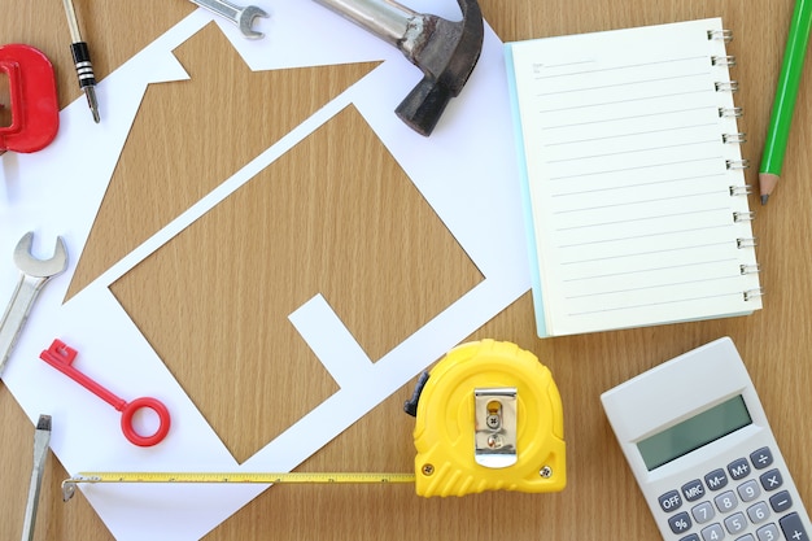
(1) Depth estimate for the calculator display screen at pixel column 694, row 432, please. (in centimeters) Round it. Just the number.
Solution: 53
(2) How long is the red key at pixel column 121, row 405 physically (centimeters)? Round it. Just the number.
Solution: 7
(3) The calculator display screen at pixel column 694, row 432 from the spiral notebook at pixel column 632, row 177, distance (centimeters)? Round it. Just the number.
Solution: 12
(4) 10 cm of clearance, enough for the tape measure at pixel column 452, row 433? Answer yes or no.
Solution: Yes.
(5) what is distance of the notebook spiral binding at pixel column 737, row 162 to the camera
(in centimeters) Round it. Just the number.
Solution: 54
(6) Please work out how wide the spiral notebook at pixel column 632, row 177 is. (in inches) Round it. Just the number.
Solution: 4
